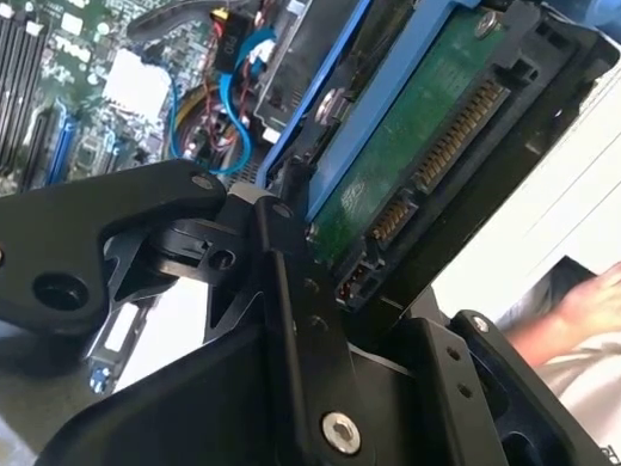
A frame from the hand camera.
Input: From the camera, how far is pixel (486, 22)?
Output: ~96mm
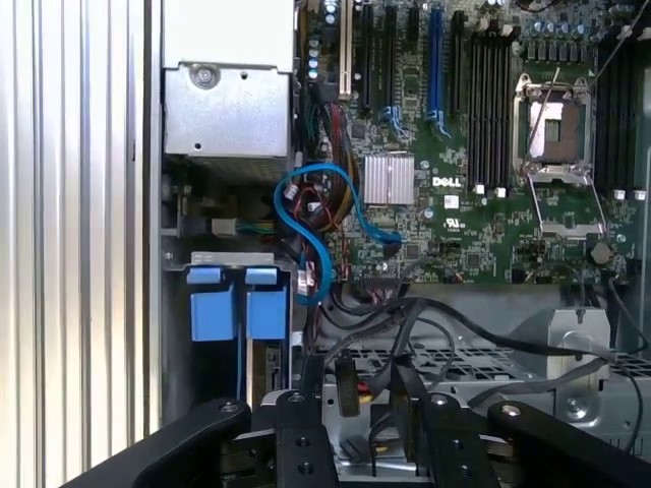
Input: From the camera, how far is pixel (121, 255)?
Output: ~355mm
